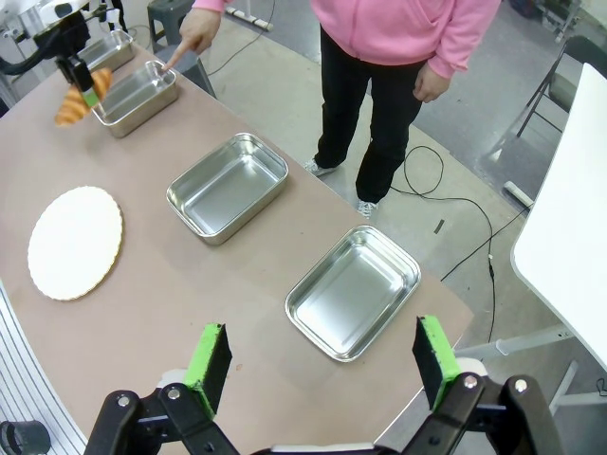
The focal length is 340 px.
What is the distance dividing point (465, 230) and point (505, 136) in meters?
0.82

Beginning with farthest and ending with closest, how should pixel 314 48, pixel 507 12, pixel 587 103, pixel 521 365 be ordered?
1. pixel 507 12
2. pixel 314 48
3. pixel 521 365
4. pixel 587 103

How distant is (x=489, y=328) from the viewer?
1382 mm

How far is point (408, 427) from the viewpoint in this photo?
1.25 m

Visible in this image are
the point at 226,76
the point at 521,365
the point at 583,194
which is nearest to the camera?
the point at 583,194

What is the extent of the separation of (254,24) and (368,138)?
136.8 cm

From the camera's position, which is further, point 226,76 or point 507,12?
point 507,12

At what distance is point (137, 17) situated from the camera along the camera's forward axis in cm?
234.6

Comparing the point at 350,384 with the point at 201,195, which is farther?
the point at 201,195

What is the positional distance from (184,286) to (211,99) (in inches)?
16.12

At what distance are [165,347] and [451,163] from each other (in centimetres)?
173.2

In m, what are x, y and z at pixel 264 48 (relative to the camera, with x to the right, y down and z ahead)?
(-0.278, -1.287, 2.128)

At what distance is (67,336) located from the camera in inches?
18.42

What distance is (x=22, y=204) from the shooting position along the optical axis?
1.862ft

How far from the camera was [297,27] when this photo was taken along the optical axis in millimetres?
2247

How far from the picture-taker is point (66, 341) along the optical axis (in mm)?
464

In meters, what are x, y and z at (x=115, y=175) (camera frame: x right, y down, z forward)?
(-0.372, -0.115, 0.598)

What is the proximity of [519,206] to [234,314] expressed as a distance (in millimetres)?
1765

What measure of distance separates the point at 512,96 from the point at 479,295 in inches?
62.78

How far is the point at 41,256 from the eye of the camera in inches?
20.15

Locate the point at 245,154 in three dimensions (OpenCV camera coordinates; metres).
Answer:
(-0.107, -0.145, 0.603)

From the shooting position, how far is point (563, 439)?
111.6cm

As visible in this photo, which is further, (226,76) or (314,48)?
(314,48)
